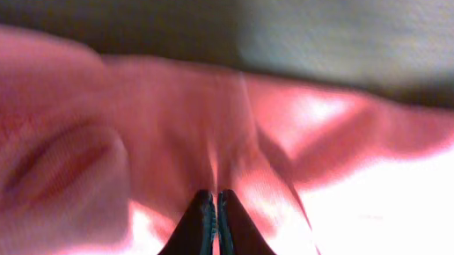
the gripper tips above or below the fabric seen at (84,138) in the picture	below
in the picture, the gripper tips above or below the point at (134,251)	above
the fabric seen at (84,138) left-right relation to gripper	left
